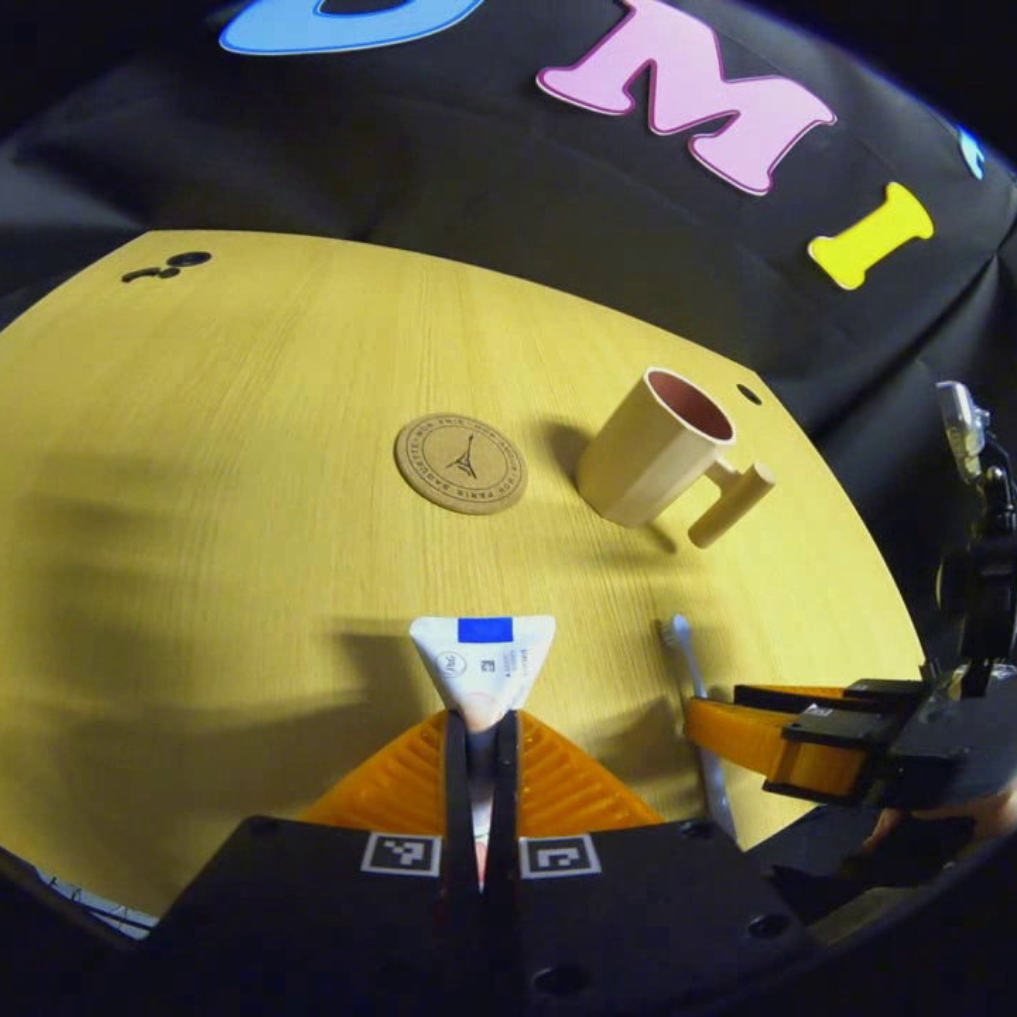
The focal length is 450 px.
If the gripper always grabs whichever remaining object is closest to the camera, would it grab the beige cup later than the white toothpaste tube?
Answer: yes
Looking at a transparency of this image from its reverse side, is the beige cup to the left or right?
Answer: left
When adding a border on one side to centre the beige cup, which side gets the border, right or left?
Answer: right
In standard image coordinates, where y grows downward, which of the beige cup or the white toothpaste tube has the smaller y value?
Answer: the beige cup
